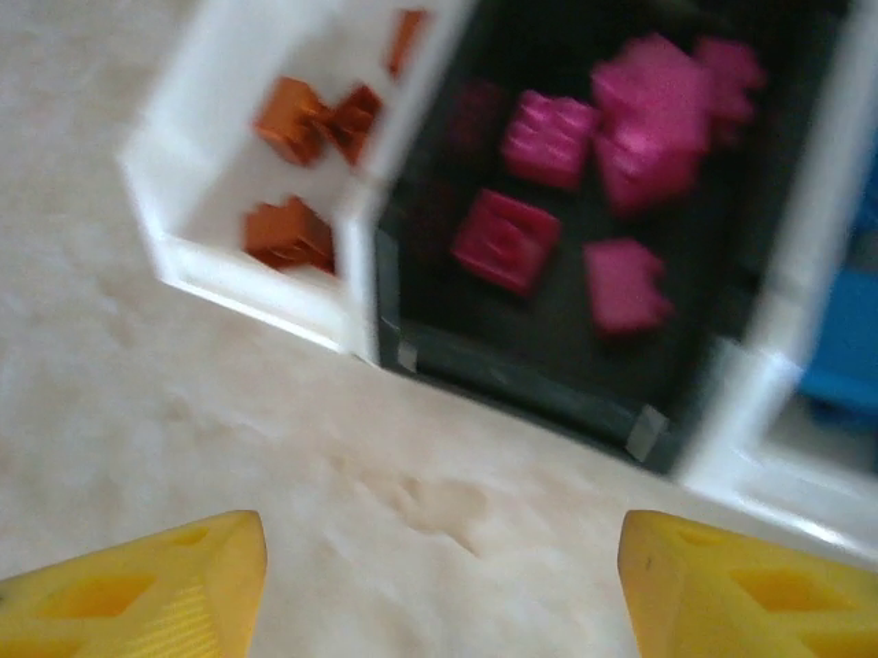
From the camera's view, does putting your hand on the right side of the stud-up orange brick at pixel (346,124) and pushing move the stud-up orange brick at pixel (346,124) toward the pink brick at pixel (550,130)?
no

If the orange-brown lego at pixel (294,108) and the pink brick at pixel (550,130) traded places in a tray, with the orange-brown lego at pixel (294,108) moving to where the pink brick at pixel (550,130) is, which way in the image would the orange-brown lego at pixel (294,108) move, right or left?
right

